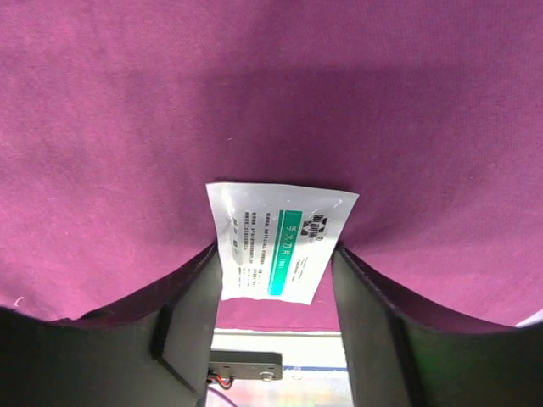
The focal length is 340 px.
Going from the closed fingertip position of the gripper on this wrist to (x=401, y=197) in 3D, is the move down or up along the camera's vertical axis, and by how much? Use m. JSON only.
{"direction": "up", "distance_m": 0.022}

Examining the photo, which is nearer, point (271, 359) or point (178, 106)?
point (178, 106)

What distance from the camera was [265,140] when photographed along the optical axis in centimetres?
9.5

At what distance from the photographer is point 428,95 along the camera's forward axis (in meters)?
0.08

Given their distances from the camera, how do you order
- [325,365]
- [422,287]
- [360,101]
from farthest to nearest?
[325,365], [422,287], [360,101]

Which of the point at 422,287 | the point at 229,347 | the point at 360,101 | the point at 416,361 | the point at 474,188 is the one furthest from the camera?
the point at 229,347

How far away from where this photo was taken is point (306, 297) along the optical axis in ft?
0.58

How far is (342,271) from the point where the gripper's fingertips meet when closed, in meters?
0.04

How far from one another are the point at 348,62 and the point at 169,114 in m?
0.05

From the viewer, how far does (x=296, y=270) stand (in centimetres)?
15.3

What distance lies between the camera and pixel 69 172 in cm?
10.8

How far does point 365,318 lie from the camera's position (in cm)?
8.6

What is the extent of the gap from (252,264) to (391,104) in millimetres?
91

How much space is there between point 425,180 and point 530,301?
13.1 centimetres

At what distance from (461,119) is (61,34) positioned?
98 mm

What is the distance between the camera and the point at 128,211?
0.12 meters

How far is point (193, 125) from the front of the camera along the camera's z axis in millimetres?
92

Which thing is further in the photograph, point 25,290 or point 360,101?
point 25,290

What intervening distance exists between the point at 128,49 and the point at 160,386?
7.5 cm

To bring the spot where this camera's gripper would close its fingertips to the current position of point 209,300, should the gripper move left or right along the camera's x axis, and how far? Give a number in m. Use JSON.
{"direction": "left", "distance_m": 0.023}

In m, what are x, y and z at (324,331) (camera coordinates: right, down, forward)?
(0.035, 0.092, 0.250)

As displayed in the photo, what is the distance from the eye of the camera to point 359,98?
8.3 centimetres

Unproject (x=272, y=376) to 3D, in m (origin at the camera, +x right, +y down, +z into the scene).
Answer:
(-0.006, 0.171, 0.337)

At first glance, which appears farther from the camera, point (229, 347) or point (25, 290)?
point (229, 347)

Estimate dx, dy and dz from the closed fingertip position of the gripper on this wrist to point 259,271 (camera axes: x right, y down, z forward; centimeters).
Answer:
(-0.7, 1.1, 0.5)

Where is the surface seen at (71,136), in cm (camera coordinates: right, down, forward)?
(-6.0, -2.1, 9.6)

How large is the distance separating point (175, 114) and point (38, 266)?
0.13 meters
